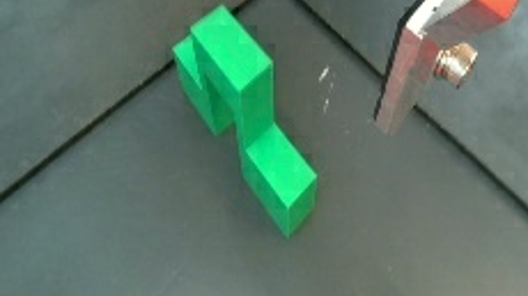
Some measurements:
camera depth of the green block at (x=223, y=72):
249 millimeters
